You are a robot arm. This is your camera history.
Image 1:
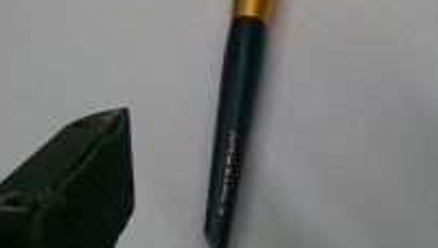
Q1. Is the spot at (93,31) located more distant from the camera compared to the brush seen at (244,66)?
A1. yes

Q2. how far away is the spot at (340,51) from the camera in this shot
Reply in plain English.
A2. It's about 21 cm away.

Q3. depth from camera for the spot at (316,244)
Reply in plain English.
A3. Its depth is about 17 cm.

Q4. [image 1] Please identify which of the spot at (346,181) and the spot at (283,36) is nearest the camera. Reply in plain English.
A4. The spot at (346,181), I think.

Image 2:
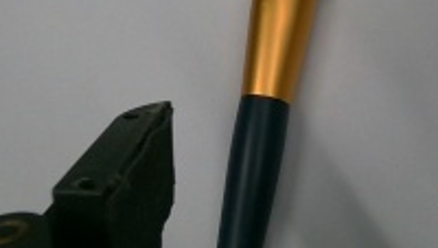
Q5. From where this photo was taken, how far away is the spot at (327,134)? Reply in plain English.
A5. That's 16 cm.

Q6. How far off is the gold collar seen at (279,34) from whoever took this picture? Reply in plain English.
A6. 15 cm, roughly.

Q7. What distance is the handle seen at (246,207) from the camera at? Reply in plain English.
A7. Close to 15 cm.

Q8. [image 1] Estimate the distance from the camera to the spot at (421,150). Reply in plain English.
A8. That's 18 cm.

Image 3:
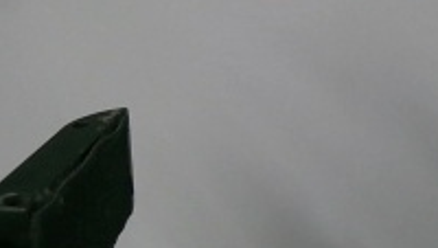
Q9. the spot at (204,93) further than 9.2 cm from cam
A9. yes

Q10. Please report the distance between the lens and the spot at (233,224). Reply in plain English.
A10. Roughly 18 cm from the viewpoint.

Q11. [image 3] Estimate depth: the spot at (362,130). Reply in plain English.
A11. The spot at (362,130) sits about 18 cm away.

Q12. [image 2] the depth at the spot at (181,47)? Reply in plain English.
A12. Its depth is about 18 cm.

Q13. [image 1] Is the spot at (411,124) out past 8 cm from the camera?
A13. yes

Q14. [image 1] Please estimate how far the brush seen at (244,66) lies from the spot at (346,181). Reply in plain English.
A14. That's roughly 6 cm.

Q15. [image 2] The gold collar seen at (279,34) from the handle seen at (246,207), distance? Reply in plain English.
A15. About 6 cm.

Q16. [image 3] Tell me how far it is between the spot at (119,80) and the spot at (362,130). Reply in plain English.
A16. I'd say 12 cm.

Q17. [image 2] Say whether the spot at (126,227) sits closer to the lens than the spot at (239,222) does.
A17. yes

